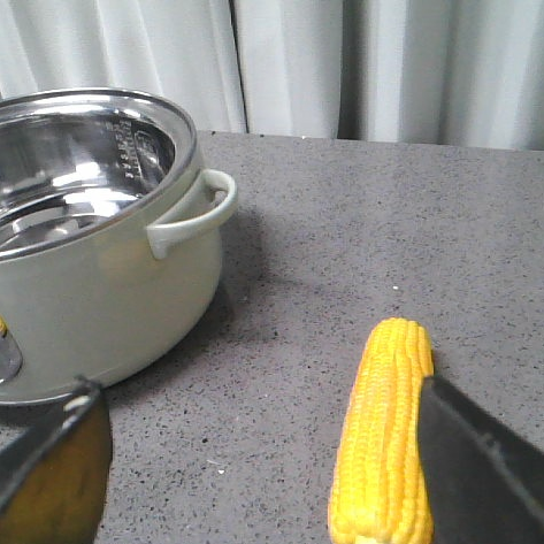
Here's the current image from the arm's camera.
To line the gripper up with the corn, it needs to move 0.054 m right.
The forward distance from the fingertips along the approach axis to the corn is 0.105 m.
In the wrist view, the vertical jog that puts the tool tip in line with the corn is 0.126 m down.
